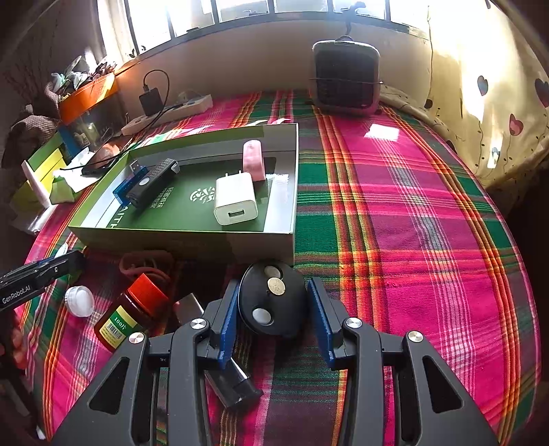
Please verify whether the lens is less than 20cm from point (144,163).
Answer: no
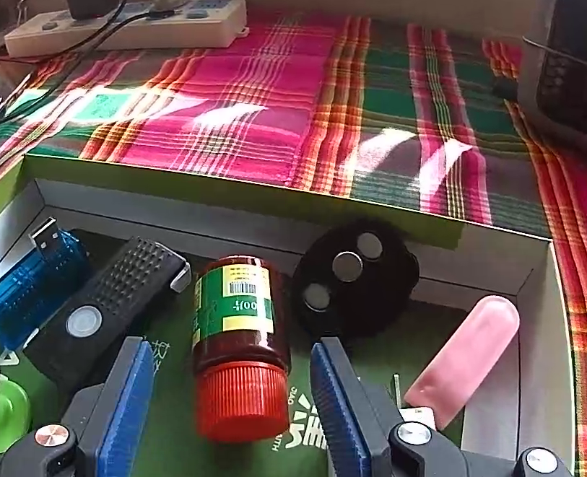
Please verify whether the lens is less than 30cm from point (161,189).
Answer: yes
